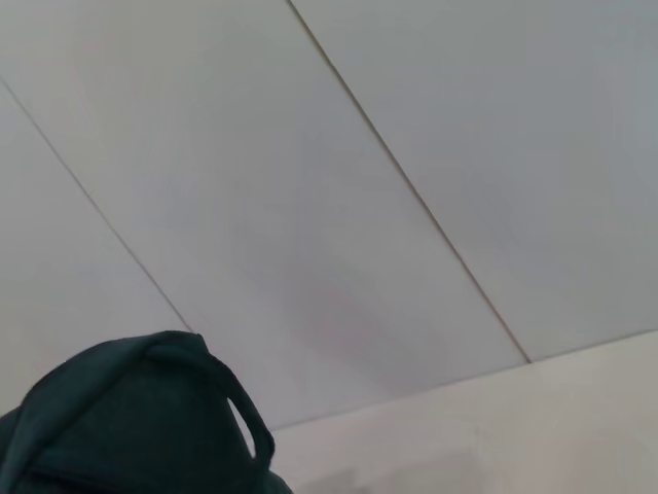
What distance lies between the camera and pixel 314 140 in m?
0.507

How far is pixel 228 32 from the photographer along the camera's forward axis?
503mm

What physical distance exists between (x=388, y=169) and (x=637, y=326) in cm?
21.2

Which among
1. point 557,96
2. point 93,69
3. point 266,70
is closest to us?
point 557,96

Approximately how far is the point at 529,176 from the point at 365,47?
148 millimetres

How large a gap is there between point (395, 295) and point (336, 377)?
0.439 feet

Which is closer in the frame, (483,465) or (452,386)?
(483,465)

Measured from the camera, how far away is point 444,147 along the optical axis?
452 millimetres

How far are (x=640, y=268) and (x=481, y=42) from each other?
183 millimetres

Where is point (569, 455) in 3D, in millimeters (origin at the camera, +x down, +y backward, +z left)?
(121, -371, -137)

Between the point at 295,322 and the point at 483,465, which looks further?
the point at 295,322

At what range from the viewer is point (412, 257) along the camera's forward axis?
20.07 inches

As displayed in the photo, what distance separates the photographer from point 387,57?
0.444m

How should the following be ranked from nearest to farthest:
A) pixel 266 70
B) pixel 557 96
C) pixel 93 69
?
1. pixel 557 96
2. pixel 266 70
3. pixel 93 69

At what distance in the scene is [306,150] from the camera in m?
0.516

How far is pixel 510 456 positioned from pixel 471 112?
230 mm

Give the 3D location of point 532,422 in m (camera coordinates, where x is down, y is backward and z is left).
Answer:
(0.117, -0.425, -0.133)

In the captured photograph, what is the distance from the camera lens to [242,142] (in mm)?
548

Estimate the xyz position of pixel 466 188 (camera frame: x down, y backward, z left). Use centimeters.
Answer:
(-4.5, -45.8, -9.5)

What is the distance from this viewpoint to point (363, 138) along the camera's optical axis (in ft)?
1.587

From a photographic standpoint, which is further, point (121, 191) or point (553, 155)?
point (121, 191)

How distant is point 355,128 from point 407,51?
73 millimetres

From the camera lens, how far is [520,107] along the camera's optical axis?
1.353 ft
